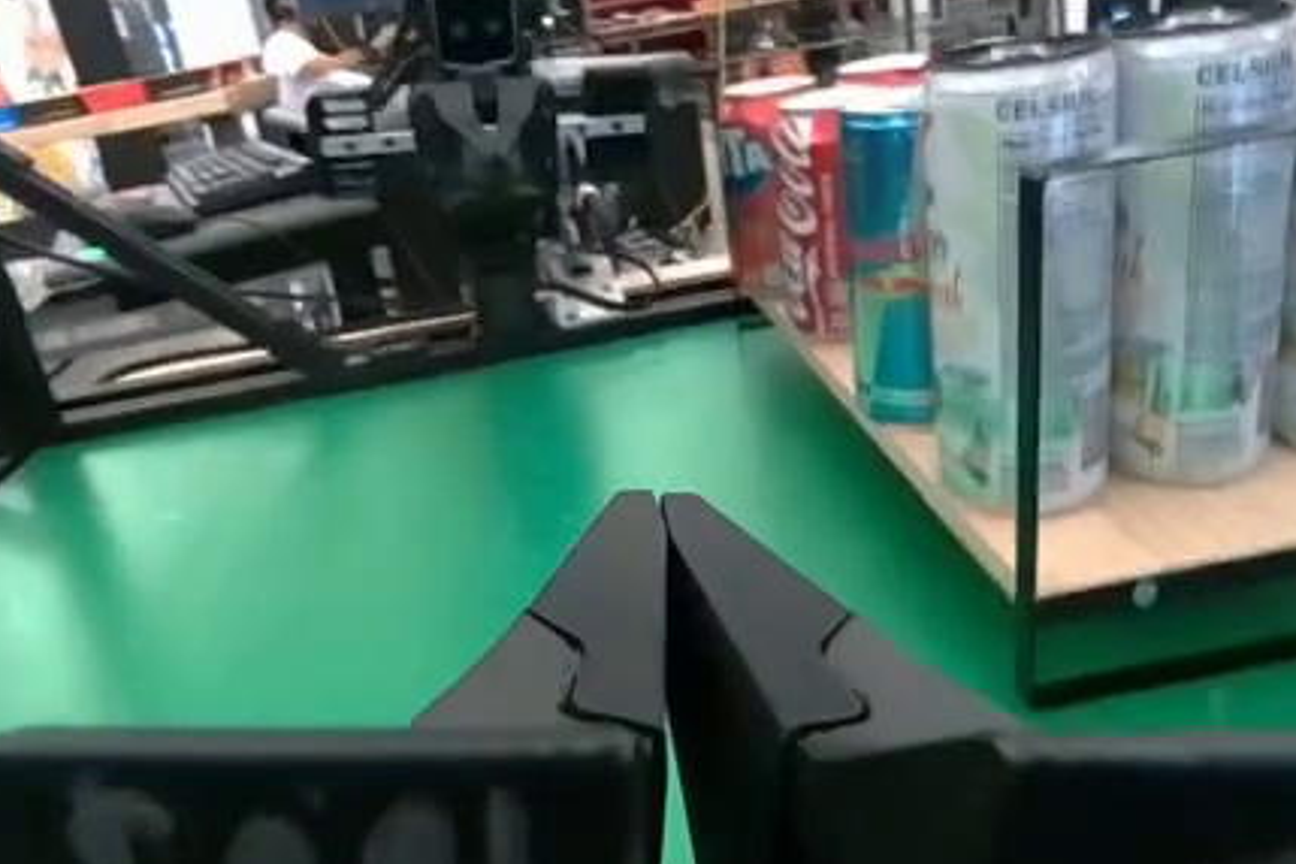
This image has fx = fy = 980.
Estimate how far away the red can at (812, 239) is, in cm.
51.2
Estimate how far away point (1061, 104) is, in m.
0.281
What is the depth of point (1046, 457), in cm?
33.2
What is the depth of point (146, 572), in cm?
51.6
